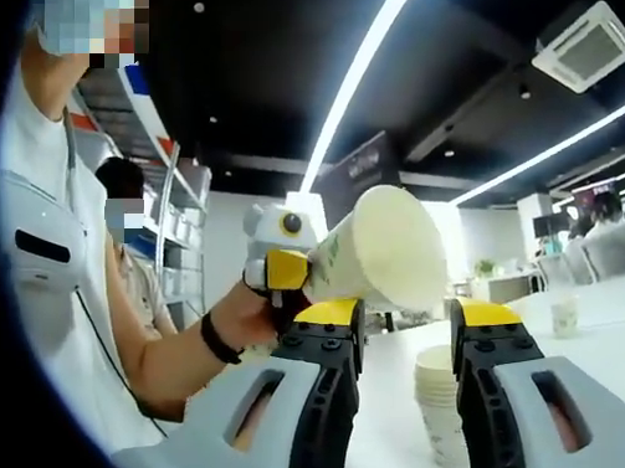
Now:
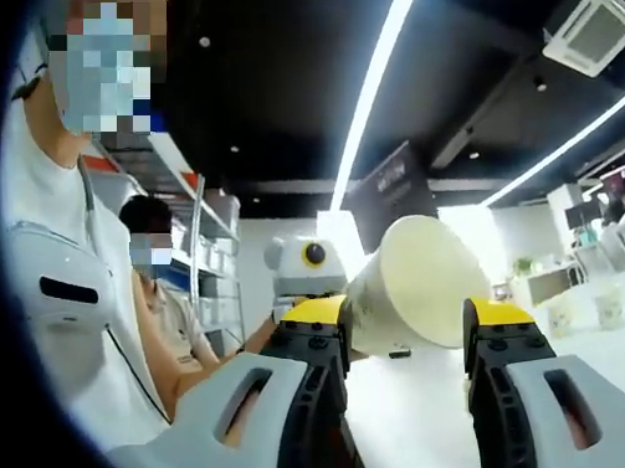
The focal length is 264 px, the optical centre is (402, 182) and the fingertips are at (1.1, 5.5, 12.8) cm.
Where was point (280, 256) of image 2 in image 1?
[257, 222]
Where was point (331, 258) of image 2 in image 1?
[306, 229]
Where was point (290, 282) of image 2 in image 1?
[266, 246]
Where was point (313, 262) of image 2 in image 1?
[290, 231]
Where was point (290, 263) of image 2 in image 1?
[267, 230]
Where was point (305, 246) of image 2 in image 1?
[283, 215]
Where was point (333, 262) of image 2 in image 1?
[308, 233]
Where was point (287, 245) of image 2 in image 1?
[266, 212]
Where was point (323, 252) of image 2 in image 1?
[300, 222]
